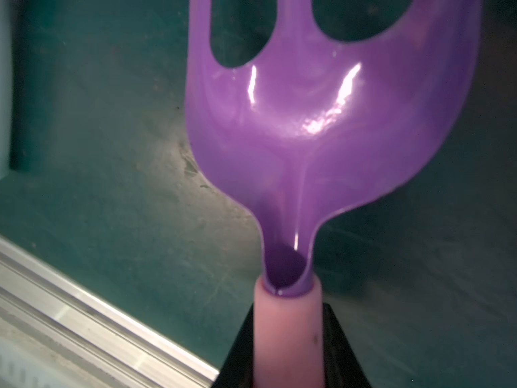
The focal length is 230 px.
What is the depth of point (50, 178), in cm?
12.2
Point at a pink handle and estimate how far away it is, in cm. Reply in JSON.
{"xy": [289, 341], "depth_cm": 6.4}
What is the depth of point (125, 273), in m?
0.13
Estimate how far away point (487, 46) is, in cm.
7.7
